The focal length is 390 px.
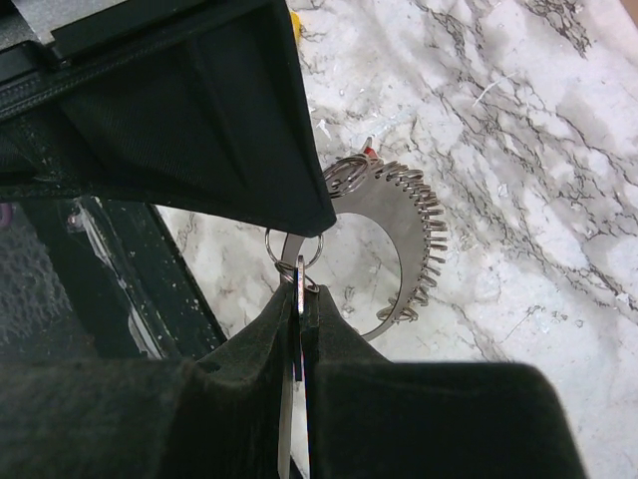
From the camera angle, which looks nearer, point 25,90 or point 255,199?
point 25,90

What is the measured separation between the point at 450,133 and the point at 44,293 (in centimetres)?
42.6

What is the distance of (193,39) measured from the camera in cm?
8.6

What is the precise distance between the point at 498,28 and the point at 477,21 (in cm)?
1.8

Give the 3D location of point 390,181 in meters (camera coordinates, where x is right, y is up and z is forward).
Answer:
(0.030, 0.026, 0.168)

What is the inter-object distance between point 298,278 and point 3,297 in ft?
1.434

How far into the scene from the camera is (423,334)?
1.088 feet

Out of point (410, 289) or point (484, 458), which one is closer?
point (484, 458)

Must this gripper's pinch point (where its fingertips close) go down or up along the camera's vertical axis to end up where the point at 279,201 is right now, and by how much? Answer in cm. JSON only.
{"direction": "up", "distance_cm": 3.1}

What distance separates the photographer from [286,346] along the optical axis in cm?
8.6

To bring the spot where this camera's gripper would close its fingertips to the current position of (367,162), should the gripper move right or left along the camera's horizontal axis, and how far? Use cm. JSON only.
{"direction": "right", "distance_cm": 2.6}

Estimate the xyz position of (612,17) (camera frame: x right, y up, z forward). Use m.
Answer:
(0.221, 0.169, 0.294)

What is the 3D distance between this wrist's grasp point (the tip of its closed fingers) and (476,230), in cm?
21.8

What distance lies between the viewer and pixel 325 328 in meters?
0.097

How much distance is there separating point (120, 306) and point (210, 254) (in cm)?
11.1

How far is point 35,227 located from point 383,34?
38.9 centimetres

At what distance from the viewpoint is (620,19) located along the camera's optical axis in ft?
0.961

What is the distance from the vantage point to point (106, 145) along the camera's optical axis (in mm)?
96

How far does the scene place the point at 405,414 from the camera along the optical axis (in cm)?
3.2

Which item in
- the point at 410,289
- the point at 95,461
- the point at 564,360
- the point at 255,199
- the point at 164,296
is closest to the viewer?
the point at 95,461

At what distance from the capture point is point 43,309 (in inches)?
15.90

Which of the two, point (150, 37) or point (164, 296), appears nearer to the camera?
point (150, 37)

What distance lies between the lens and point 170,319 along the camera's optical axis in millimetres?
378

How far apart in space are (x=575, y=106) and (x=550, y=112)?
0.018 meters

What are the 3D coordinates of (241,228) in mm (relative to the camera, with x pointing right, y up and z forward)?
(-72, 12, 359)

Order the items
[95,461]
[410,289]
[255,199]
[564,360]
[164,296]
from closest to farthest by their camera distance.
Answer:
[95,461]
[255,199]
[410,289]
[564,360]
[164,296]

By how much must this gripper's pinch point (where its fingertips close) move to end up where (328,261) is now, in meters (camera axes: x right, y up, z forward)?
(0.013, 0.000, 0.196)
